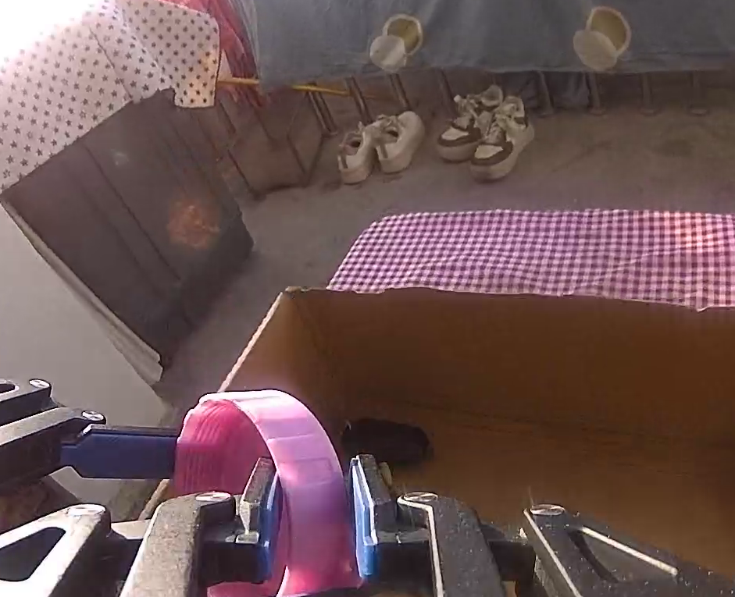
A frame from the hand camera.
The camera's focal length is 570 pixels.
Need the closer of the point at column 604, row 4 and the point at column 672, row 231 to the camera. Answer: point at column 672, row 231
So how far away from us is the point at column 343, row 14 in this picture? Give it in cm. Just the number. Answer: 146
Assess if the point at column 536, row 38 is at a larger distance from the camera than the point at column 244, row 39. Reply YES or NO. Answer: NO
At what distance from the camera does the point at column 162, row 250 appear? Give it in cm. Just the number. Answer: 122
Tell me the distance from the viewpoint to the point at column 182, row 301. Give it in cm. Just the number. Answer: 128
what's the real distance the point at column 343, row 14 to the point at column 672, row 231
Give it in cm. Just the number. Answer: 128
